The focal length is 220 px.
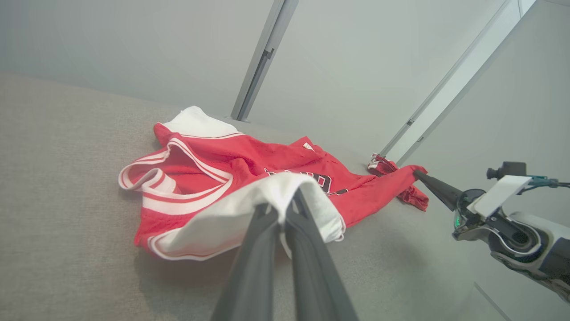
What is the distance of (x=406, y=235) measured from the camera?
423mm

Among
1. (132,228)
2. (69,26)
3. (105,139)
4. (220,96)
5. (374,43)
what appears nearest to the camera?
(132,228)

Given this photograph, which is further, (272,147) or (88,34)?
(88,34)

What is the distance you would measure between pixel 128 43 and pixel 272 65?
15.71 inches

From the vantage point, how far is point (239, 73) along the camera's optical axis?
69.0 centimetres

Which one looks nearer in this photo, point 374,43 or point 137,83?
point 137,83

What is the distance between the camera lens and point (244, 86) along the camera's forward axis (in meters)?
0.731

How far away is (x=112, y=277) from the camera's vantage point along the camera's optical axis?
0.157 m

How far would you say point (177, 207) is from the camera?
7.38 inches

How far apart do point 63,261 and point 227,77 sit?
618mm

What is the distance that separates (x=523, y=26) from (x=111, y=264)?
1722mm

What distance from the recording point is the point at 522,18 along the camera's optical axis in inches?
39.40

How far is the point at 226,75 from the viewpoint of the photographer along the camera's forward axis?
676 mm

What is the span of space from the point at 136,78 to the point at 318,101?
0.631m

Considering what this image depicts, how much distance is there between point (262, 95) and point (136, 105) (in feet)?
1.580

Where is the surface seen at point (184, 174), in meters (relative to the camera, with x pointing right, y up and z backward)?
(-0.116, -0.021, -0.258)

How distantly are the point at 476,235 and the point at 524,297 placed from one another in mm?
936

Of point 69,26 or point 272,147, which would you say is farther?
point 69,26

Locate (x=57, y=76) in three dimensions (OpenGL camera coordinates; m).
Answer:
(-0.523, 0.186, -0.486)

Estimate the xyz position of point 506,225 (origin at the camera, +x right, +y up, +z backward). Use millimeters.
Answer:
(281, -88, -266)

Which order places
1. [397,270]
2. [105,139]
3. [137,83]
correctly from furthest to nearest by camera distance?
[137,83], [397,270], [105,139]

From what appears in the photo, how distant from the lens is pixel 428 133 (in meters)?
1.272

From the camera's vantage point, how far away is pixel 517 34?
1.024 meters
